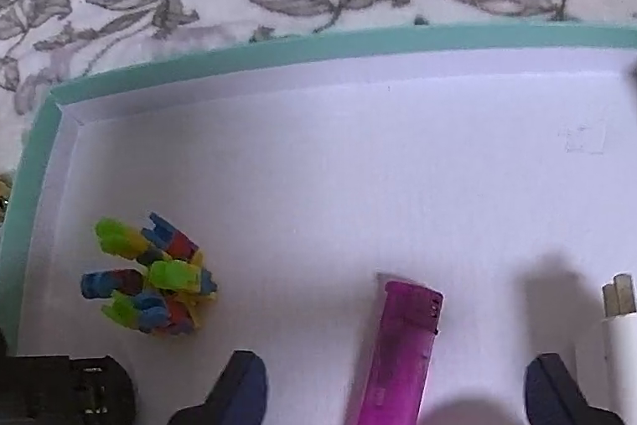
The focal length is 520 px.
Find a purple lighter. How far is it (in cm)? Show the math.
Pixel: (391, 389)
Edges: (365, 393), (419, 405)
Apparent span = √((419 - 365)² + (405 - 393)²) = 55 px
Actual span ≈ 1.8 cm
Distance = focal length × actual span / apparent span = 520 × 1.8 / 55 = 17.0 cm
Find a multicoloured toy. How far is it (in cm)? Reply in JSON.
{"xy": [152, 276], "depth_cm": 15.1}
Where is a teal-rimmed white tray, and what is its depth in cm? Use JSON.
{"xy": [365, 41], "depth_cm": 20.3}
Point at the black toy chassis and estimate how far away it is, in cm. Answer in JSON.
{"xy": [47, 401], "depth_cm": 14.3}
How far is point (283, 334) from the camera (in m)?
0.183
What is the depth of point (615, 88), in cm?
21.7
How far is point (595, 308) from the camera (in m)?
0.180
